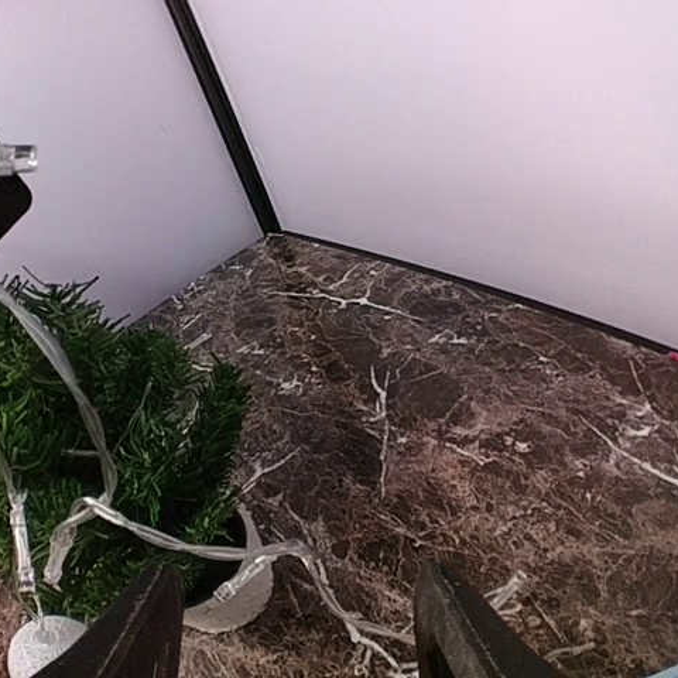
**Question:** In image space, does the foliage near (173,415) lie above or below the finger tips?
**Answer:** above

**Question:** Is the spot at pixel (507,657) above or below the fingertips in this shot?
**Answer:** below

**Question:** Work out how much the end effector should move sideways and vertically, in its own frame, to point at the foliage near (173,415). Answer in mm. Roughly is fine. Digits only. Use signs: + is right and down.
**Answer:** -60, 42

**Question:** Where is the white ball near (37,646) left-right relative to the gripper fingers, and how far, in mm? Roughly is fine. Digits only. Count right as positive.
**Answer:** -121

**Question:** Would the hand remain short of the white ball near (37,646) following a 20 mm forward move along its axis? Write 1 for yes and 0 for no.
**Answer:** 1

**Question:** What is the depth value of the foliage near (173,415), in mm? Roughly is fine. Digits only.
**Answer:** 224

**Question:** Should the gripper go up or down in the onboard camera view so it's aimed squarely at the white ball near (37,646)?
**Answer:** down

